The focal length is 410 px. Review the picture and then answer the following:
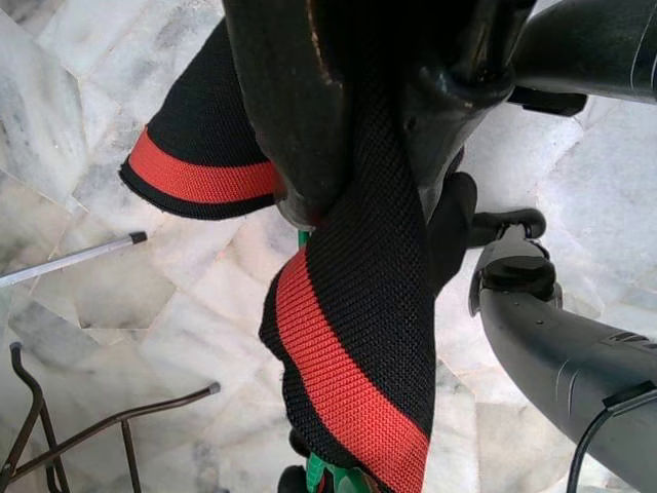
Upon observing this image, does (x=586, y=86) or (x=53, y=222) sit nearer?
(x=586, y=86)

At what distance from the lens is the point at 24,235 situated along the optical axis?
100.8 cm

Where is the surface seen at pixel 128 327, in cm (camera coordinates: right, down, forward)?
(-51.3, 18.8, 103.8)

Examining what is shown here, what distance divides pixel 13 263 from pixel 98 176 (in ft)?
1.206

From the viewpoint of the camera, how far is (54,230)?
3.238ft

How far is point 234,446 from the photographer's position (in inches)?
44.91

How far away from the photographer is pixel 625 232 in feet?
2.488

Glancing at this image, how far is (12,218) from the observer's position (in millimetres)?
997

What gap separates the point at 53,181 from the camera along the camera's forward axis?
37.21 inches

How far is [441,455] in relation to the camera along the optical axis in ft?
3.255

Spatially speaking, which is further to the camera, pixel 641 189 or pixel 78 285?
pixel 78 285

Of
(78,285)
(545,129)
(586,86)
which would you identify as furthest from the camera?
(78,285)

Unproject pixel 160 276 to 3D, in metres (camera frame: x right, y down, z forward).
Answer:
(-0.404, 0.055, 0.974)

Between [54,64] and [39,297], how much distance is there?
580 millimetres

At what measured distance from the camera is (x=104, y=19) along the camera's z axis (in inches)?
31.76

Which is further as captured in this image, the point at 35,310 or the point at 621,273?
the point at 35,310

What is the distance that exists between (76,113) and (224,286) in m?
0.499

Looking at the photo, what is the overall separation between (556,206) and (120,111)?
2.991 ft

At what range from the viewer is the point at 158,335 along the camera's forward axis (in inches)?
40.68

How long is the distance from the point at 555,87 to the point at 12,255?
1.225 meters

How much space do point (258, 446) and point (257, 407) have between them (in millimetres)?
143

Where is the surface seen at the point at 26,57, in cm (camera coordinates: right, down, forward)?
(-64.9, -42.3, 86.4)

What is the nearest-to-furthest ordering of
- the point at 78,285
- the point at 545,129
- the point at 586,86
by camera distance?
the point at 586,86, the point at 545,129, the point at 78,285
